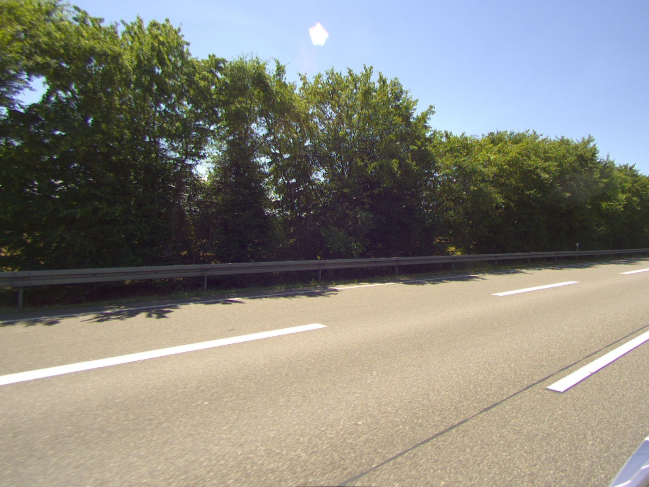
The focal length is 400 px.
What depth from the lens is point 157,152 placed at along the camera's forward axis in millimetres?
12400

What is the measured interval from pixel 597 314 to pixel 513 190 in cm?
1807

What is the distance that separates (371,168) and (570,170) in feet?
69.8

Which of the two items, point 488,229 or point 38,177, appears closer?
point 38,177

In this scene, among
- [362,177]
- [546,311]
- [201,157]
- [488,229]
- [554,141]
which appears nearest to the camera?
[546,311]

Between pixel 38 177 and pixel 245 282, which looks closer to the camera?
pixel 38 177

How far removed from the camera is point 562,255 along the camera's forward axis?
3134cm

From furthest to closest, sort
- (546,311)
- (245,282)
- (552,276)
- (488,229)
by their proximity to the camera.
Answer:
(488,229) → (552,276) → (245,282) → (546,311)

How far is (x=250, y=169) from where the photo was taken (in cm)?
1345

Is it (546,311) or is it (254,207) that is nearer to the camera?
(546,311)

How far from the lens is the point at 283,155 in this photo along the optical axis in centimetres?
1637

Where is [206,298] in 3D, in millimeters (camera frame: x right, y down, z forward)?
(-2835, 1280, 9794)

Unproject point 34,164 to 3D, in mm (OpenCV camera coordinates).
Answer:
(-7103, -1865, 10059)

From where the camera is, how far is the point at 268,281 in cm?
1419

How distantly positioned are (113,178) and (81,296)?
3255 millimetres

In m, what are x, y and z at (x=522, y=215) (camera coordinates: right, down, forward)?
(14.17, -1.91, 28.38)

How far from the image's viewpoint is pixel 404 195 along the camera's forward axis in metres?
20.1

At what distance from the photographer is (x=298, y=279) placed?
1530cm

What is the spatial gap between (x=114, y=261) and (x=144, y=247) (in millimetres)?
980

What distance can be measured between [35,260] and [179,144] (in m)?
5.37

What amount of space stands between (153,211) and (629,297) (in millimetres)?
13253

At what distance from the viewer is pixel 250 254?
45.0 feet

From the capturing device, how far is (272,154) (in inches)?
628
